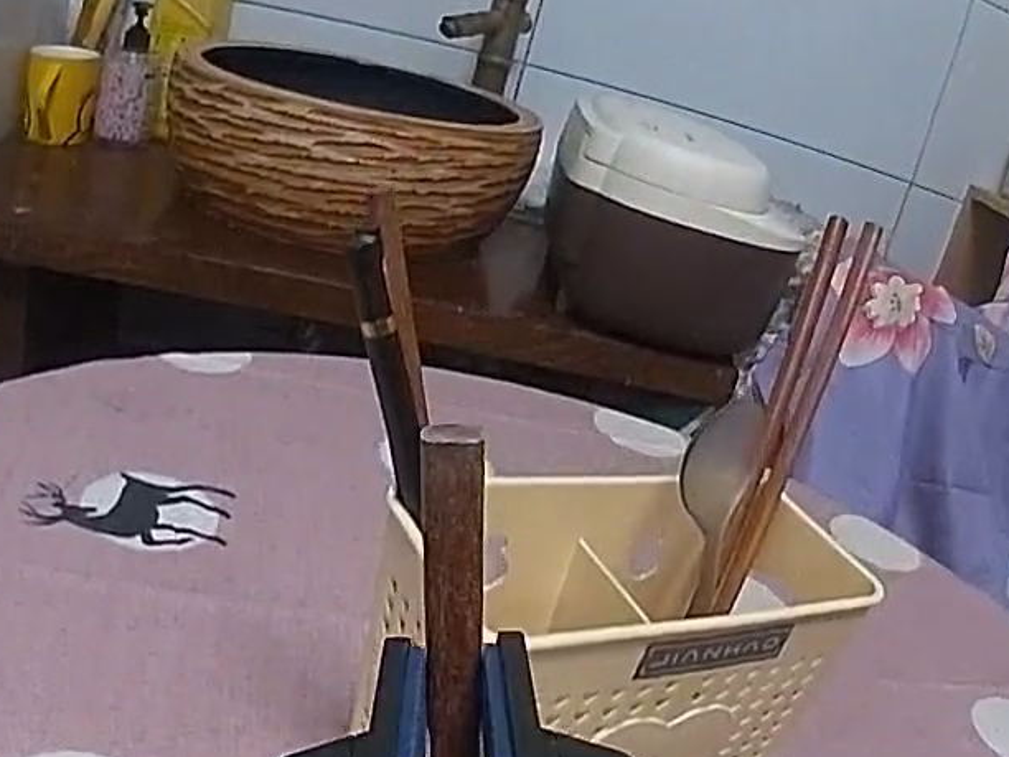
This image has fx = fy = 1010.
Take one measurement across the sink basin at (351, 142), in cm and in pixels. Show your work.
Real size ≈ 35.7 cm
Edge pixels: (161, 128), (529, 174)
Apparent size = √((529 − 161)² + (174 − 128)²) = 371 px
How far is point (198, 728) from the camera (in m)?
0.376
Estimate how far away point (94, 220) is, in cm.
87.1
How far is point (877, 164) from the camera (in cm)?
132.7
